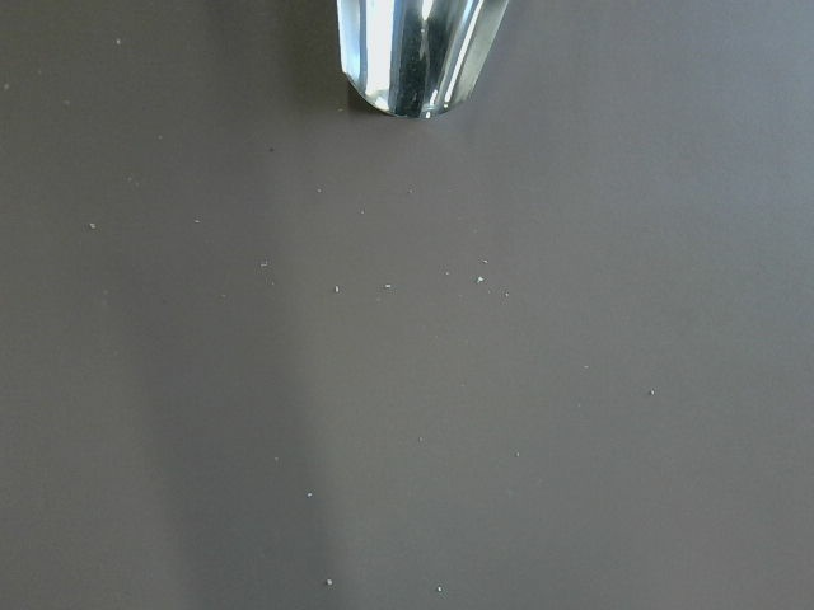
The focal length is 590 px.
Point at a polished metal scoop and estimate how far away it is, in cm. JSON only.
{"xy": [413, 54], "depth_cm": 30.3}
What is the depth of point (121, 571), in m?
0.35
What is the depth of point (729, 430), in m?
0.35
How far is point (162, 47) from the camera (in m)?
0.31
